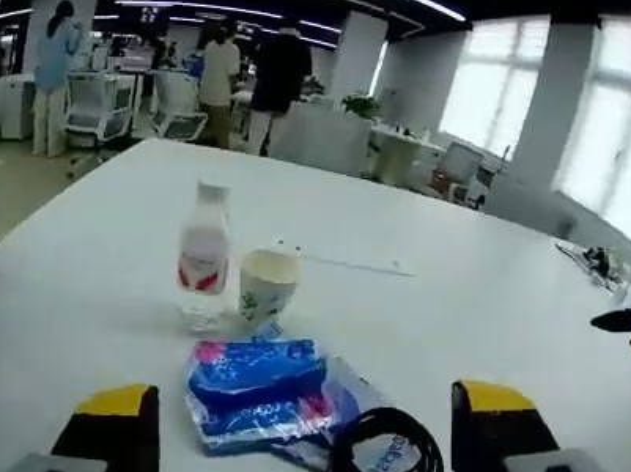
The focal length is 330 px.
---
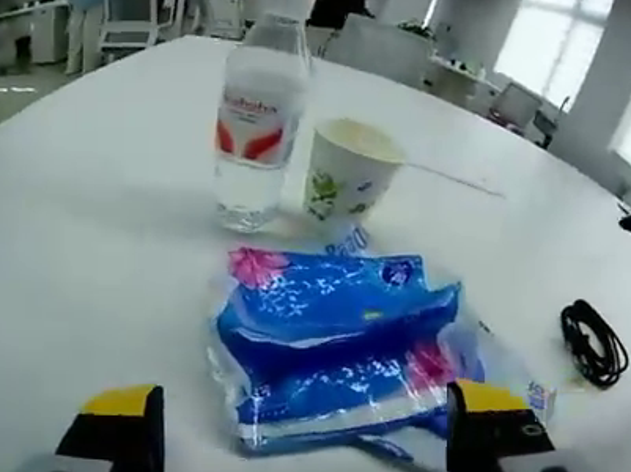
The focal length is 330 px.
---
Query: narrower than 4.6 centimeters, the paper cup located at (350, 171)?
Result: No
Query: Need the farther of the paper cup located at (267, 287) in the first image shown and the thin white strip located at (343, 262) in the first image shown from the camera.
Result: The thin white strip
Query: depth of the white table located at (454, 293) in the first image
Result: Roughly 59.4 centimeters
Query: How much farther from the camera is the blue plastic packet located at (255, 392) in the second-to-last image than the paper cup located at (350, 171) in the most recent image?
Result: 4.9 centimeters
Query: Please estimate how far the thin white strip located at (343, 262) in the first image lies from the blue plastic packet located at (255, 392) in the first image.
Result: Roughly 35.9 centimeters
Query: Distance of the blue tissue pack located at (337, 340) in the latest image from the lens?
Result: Roughly 15.2 centimeters
